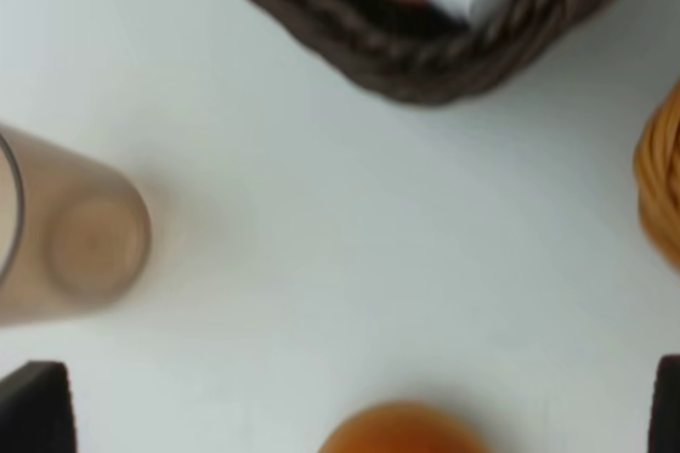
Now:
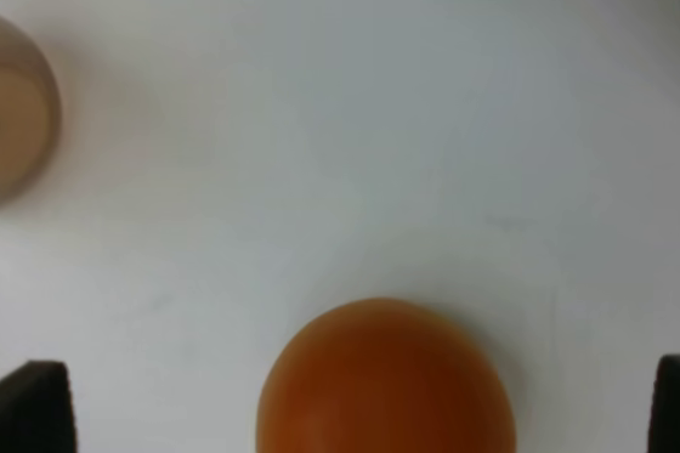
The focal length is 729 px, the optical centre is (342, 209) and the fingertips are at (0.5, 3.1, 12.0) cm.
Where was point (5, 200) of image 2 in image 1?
[104, 302]
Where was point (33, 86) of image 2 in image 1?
[128, 213]
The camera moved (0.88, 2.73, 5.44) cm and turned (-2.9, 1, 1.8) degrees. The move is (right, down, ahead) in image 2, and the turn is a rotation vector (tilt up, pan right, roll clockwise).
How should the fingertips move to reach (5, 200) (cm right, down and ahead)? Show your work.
Same point in image 1: (104, 302)
Lens distortion: small
With the camera's turn undone = (104, 302) rotated by (2.9, -1, -1.8) degrees = (94, 273)
Shift in x = 94 - 5 = 89 px
Pixels from centre = 94 - 342 = -248 px
Depth = (focal length × move right - pixels from centre × move ahead) / shift = (729 × 0.88 - (-248) × 5.44) / 89 = (641.52 - (-1349.12)) / 89 = 1990.64 / 89 = 22.4 cm
Right of the camera ≈ -10.2 cm
Down from the camera ≈ -0.3 cm
From the fingertips = (right, down, depth) - fingertips = (-10.2, -0.3, 22.4) - (0.5, 3.1, 12.0) = (-10.7, -3.4, 10.4) cm
Between the fingers? no
